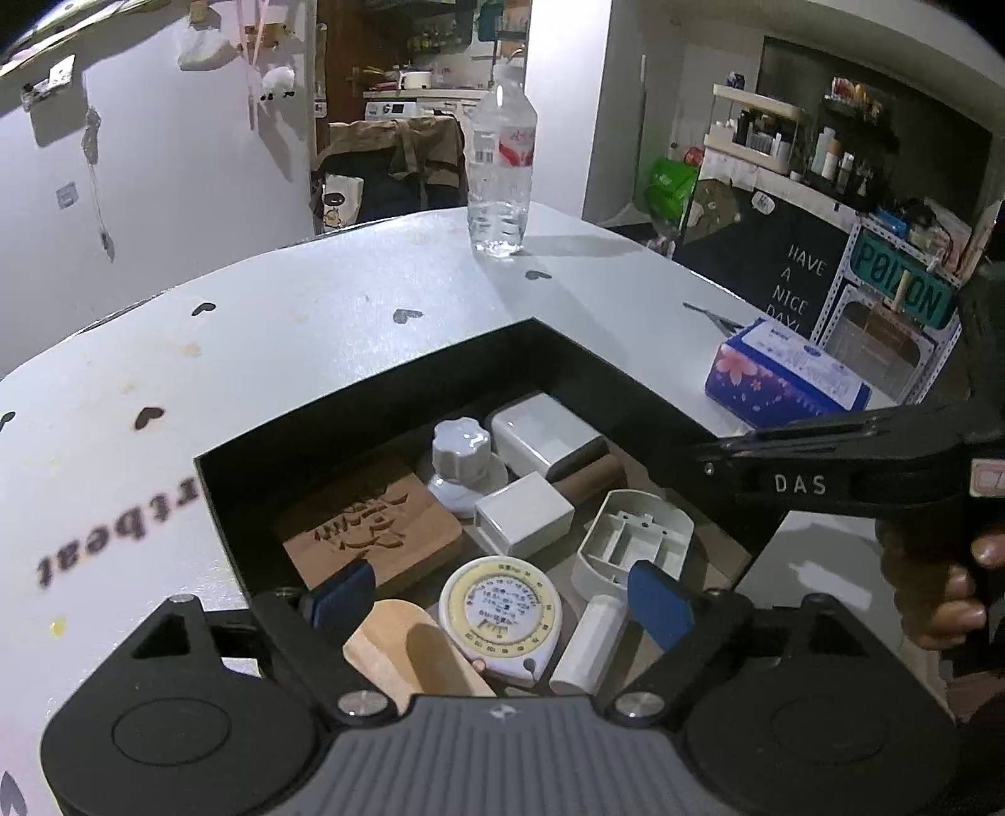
Which way should I slide the picture under the crop box to centre the black open-topped rectangular box seen at <252, 477>, right or left?
right

Is the black open-topped rectangular box seen at <252, 477> less or more of a hazard to an arm working on the left side of the view than to one on the right?
more

